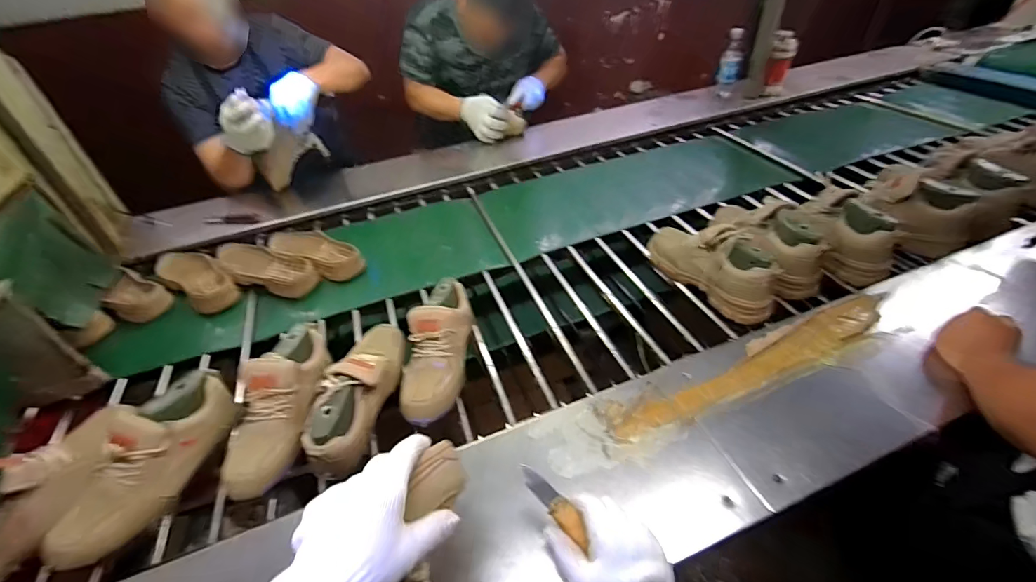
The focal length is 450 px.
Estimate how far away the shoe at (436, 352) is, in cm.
72.7
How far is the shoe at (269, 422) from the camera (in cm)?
66.5
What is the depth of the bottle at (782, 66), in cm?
146.5
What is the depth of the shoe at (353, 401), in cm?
67.9
